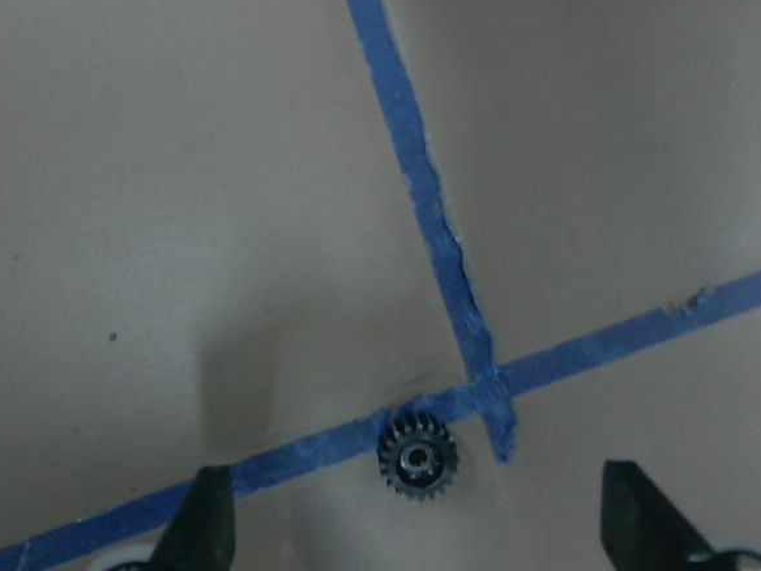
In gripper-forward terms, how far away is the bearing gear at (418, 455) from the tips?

0.010 m

